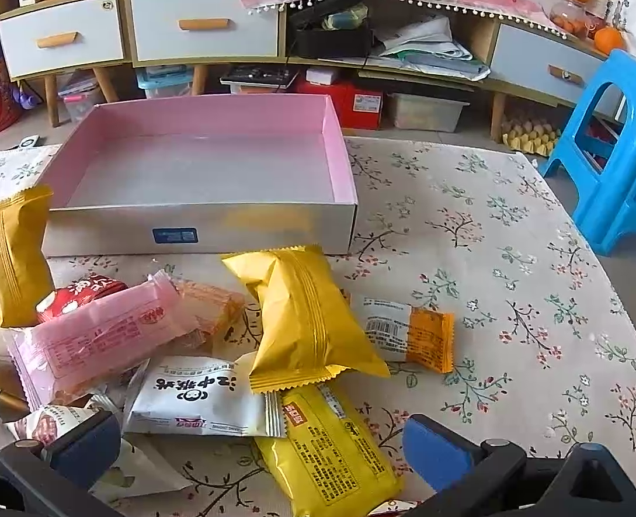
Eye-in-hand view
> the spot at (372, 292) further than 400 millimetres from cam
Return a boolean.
false
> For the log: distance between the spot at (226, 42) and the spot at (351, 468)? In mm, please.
approx 1041 millimetres
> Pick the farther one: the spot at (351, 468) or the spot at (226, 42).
The spot at (226, 42) is deeper.
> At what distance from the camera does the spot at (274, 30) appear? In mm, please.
It's roughly 960 millimetres from the lens.
